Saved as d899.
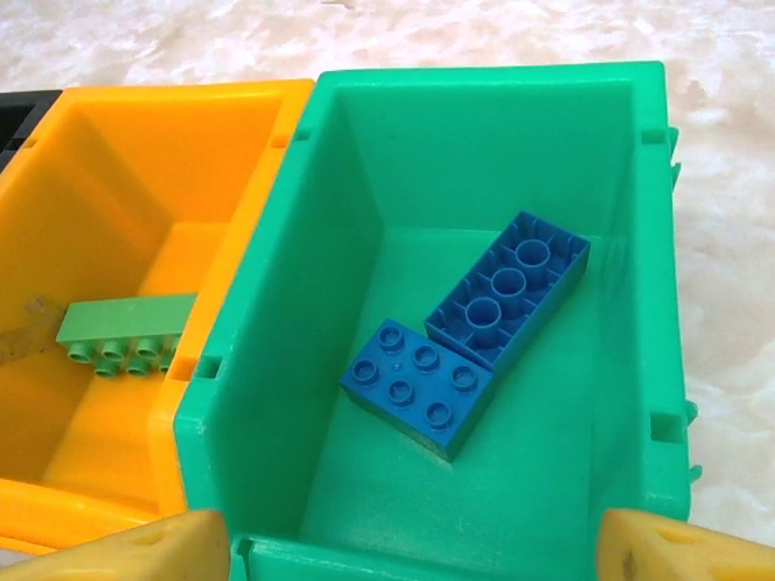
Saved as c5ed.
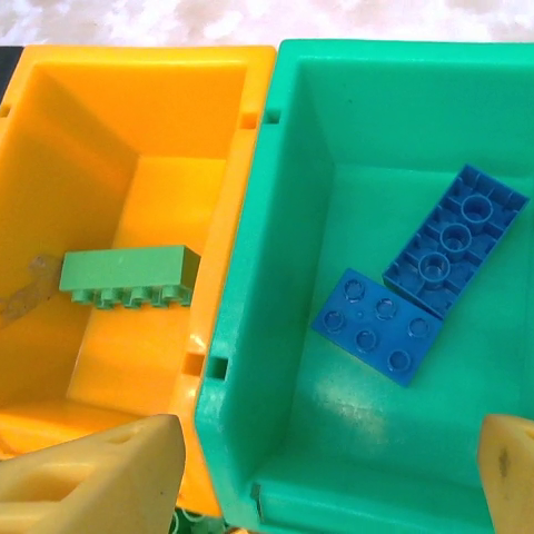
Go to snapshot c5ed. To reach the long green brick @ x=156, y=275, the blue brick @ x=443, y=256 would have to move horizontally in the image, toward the left.
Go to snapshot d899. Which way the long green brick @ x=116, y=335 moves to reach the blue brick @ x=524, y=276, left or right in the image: right.
